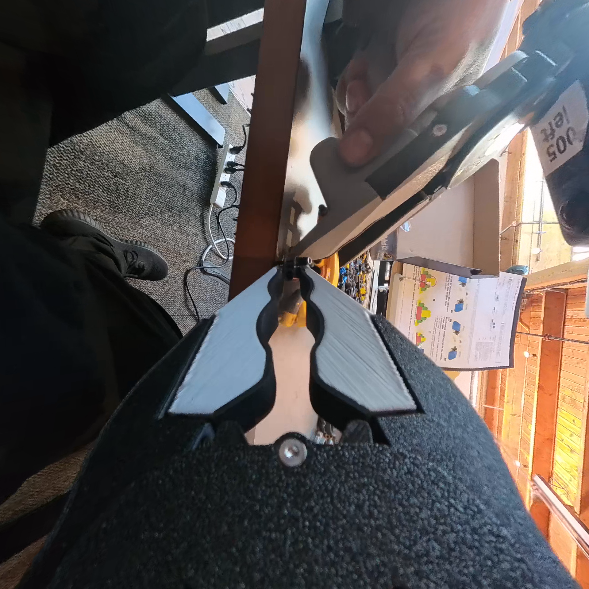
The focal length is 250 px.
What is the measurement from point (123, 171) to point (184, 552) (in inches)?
35.55

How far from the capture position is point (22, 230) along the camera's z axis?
0.459ft

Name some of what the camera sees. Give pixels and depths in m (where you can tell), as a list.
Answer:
- black pin (299,261)
- wooden table leg (264,159): 0.159 m
- instruction sheet (462,318): 0.678 m
- yellow assembly (328,267): 0.173 m
- power strip (223,172): 1.004 m
- shoe (140,258): 0.639 m

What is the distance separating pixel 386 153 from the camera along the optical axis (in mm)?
133

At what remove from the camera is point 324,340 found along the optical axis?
85mm

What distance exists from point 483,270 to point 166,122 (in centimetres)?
104.2

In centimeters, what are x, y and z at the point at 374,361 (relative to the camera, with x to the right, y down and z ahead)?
(2.5, 2.1, 7.7)

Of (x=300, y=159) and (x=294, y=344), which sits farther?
(x=294, y=344)

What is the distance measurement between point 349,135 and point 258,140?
2.48 inches

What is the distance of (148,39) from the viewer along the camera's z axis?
23.4cm

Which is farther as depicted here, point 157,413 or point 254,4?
point 254,4

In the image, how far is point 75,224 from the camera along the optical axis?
1.735 feet

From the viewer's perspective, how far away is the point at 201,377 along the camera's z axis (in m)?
0.072

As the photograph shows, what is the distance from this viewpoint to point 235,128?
111.1cm

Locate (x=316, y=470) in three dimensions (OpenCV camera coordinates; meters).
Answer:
(0.004, 0.035, 0.049)

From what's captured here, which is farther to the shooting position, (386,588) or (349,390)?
(349,390)

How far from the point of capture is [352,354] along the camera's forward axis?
8.0 cm

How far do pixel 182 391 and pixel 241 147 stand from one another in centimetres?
120.8
